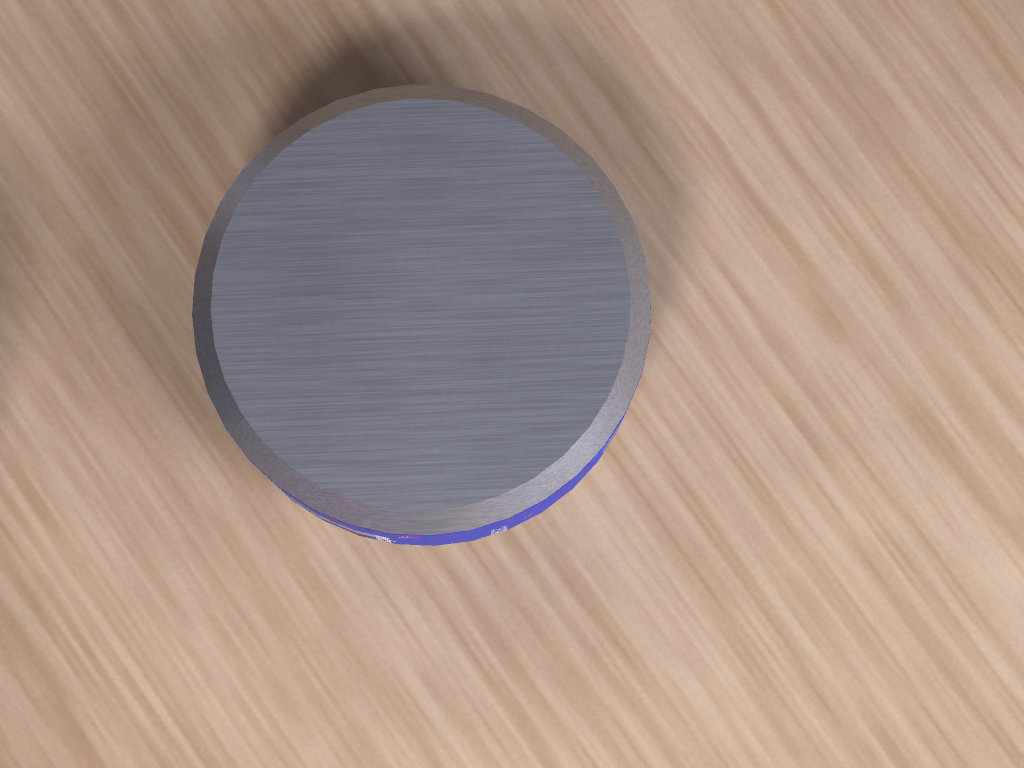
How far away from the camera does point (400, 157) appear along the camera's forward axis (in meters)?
0.367

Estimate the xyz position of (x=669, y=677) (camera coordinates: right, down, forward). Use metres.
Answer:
(0.031, 0.057, 0.388)

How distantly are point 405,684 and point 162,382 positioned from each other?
77 mm

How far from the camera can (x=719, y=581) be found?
1.282 ft

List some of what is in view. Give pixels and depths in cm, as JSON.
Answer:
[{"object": "can", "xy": [422, 313], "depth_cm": 36.3}]

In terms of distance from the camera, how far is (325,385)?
361 millimetres

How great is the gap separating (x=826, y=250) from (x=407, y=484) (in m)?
0.103

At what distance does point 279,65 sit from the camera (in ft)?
1.333

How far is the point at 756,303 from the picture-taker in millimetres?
399

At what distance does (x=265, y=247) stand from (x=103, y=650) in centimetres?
8.8

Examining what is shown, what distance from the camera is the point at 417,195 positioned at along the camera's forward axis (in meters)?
0.366

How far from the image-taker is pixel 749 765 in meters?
0.385

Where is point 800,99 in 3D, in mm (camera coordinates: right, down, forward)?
(59, -58, 406)

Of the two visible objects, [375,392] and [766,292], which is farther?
[766,292]

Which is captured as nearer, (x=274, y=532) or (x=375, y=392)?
(x=375, y=392)

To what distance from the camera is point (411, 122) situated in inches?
14.50

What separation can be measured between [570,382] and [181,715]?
0.102 meters
